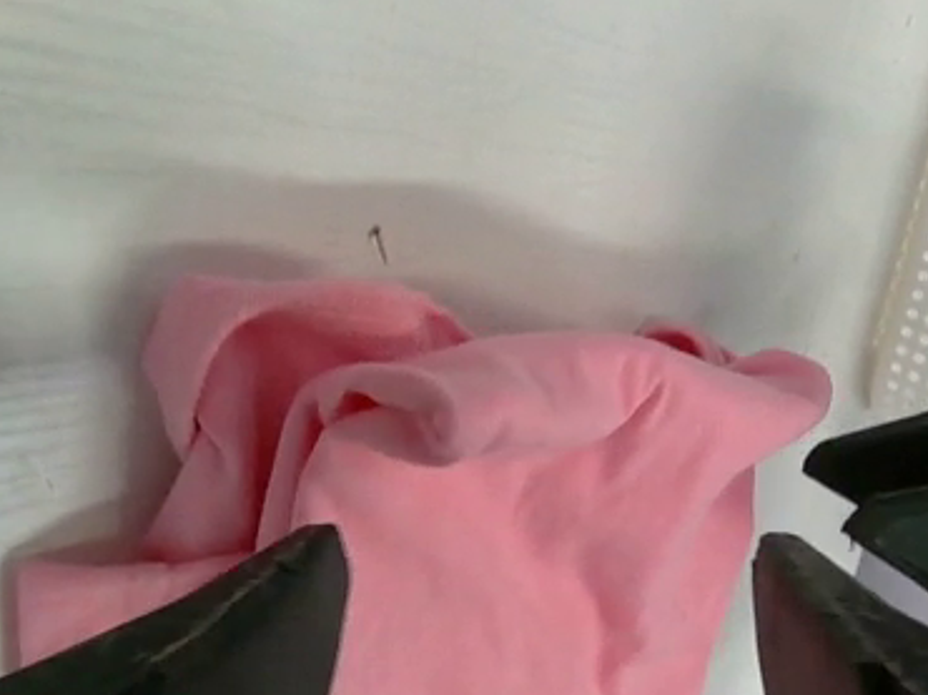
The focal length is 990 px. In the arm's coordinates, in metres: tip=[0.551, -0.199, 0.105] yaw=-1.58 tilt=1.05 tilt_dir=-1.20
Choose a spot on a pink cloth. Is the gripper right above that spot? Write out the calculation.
Pink cloth: at (535, 495)
Going straight down, the gripper lands at: (289, 450)
Offset right in the picture ~ 0.060 m
Offset up in the picture ~ -0.041 m
Picture right, in the arm's axes = (cos(yaw), sin(yaw)) = (cos(-1.58), sin(-1.58)) = (-0.009, -1.000)
Picture up, in the arm's axes = (-sin(yaw), cos(yaw)) = (1.000, -0.009)
Move = offset right * picture right + offset up * picture up = 0.060 * (-0.009, -1.000) + (-0.041) * (1.000, -0.009) = (-0.042, -0.060) m
Target = tip + move = (0.551, -0.199) + (-0.042, -0.060) = (0.509, -0.259) m
Distance to move = sqrt((-0.042)**2 + (-0.060)**2) = 0.073 m
Lined up (within 0.02 m)? 0.073 >= 0.02, so no
